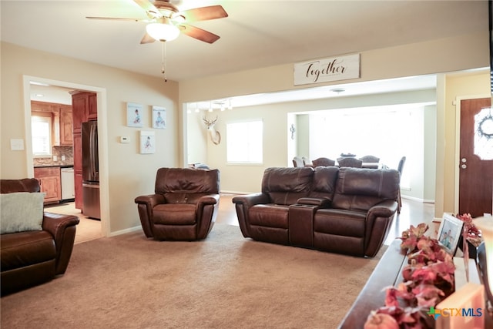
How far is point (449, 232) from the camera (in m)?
1.712
